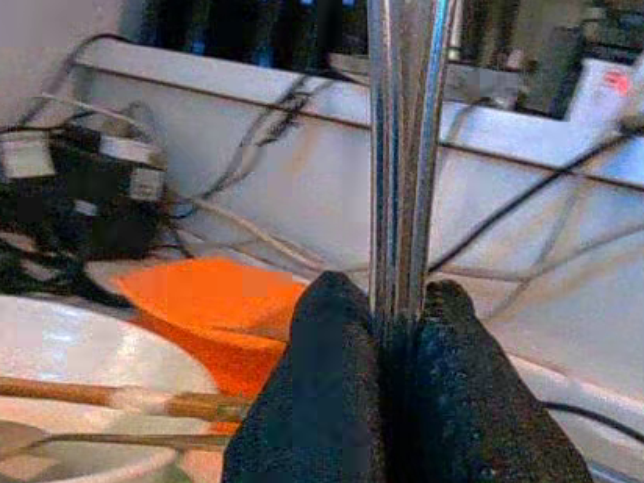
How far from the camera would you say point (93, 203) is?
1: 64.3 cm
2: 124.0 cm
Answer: 1
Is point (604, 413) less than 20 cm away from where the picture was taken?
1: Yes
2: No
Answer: 2
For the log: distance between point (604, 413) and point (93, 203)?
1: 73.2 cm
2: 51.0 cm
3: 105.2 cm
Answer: 2
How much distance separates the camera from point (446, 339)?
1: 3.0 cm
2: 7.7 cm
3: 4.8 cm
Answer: 2
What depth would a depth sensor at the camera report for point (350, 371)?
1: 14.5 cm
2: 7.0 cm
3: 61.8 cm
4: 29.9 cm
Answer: 2
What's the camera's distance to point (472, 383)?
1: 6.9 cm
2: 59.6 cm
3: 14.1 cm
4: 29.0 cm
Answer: 1
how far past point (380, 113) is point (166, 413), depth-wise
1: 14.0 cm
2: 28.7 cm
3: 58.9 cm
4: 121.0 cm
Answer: 1
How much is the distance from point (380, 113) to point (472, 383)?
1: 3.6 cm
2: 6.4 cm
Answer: 1
